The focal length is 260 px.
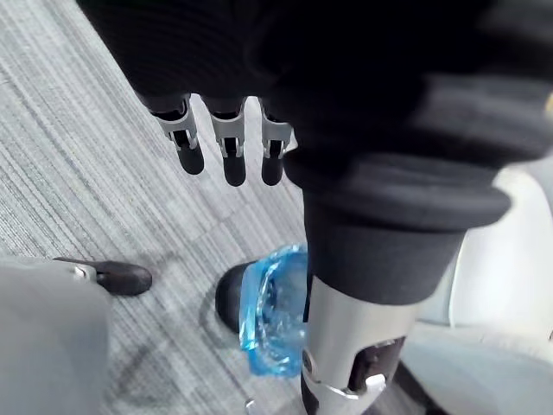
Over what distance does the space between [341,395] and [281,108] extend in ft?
0.297

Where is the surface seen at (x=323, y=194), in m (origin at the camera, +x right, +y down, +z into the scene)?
(0.010, -0.005, 0.061)

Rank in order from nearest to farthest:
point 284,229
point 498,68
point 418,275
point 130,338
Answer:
point 498,68 → point 418,275 → point 130,338 → point 284,229

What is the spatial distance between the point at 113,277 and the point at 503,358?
0.787m

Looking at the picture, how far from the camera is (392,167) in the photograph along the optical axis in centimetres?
5.4

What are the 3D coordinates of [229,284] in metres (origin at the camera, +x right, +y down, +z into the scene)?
(-0.127, 0.164, 0.626)

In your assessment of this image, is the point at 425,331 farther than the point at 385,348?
Yes

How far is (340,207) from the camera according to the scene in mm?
60

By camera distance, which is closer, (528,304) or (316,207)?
(316,207)

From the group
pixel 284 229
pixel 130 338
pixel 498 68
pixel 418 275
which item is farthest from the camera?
pixel 284 229

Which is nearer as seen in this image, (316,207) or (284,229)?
(316,207)

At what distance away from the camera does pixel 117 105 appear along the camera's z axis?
0.585 metres

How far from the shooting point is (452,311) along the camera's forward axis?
0.602m

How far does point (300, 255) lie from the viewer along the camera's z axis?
1.600ft

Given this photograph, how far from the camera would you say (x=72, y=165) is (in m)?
0.532

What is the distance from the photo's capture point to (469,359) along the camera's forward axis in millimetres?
584

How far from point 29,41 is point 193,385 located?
31.64 inches

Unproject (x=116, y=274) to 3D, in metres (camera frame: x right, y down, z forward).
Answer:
(-0.323, 0.113, 0.510)

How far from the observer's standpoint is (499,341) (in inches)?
20.23

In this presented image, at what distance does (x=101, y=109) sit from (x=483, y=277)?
36.81 inches

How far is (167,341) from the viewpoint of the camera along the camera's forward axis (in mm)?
573

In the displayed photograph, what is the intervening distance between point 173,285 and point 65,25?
61.2 cm

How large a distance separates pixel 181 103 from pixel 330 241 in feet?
0.299
